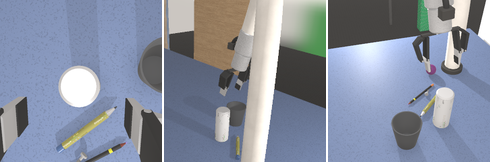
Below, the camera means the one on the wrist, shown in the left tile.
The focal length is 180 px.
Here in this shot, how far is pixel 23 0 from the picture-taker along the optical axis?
38.4cm

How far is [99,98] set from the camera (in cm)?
36.0

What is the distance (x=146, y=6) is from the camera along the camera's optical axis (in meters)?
0.355

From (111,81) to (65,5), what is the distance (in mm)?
180

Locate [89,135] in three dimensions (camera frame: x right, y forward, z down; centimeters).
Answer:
(1.7, 36.0, 10.6)

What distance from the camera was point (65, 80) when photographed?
233mm

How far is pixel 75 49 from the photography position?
1.208ft

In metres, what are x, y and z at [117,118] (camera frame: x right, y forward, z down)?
(0.071, 0.355, 0.074)

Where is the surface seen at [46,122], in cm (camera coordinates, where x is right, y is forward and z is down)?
(-6.9, 37.1, 8.3)

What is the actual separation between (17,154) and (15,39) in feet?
0.765

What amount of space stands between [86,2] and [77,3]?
0.063 ft

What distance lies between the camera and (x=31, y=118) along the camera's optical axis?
0.374m

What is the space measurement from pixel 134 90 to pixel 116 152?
0.126m

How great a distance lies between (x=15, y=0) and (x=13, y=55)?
115 mm

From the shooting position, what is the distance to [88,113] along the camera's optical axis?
0.362 metres

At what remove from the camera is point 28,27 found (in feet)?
1.249

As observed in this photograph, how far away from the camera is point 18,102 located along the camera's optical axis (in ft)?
0.438

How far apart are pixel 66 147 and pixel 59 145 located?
16 millimetres
